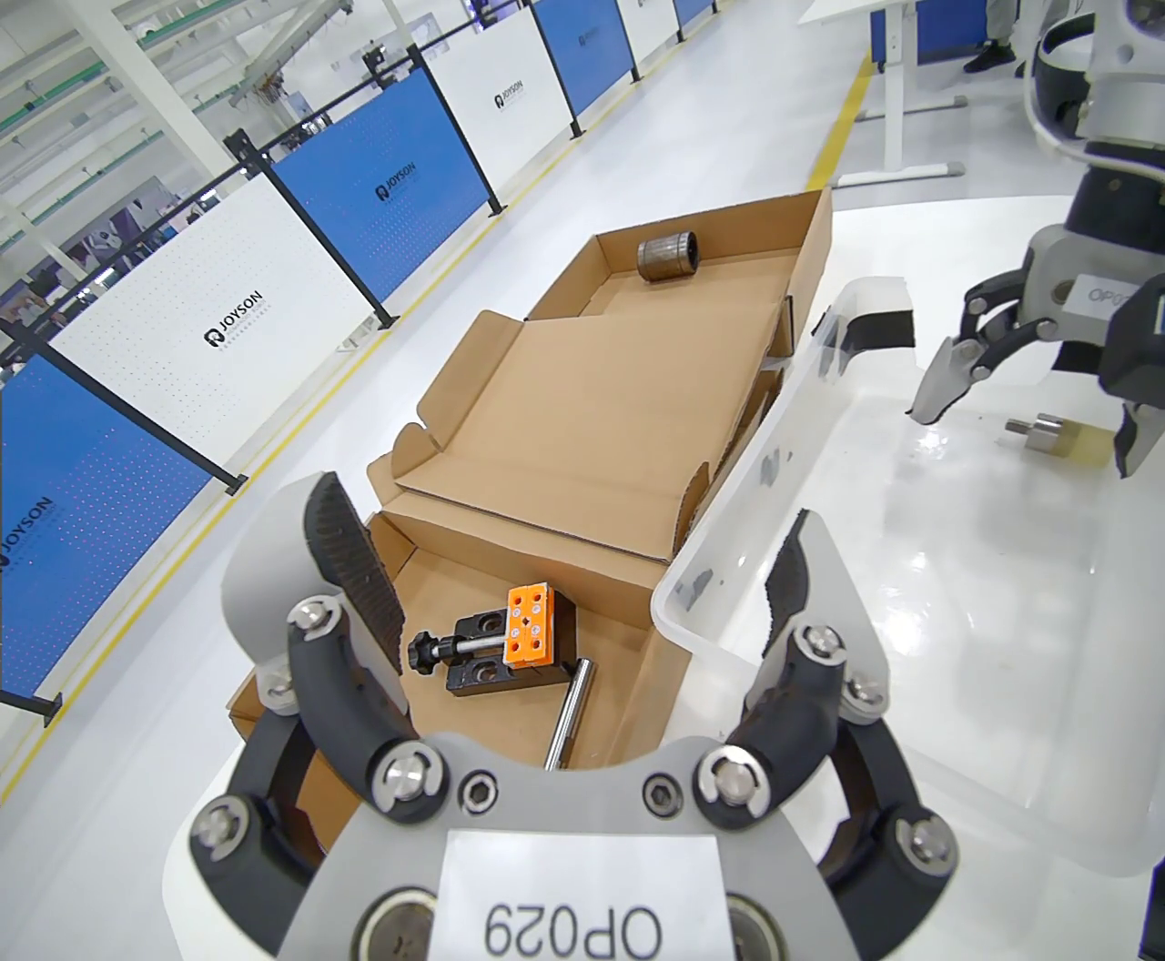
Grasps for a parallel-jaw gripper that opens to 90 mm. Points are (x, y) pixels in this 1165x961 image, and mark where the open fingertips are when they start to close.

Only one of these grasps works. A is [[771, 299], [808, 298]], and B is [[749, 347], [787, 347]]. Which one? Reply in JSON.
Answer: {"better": "B", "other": "off_balance"}

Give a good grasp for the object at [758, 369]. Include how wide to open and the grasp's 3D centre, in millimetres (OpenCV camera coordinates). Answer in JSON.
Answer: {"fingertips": [[750, 343], [788, 343]], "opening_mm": 30, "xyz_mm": [171, -119, 358]}

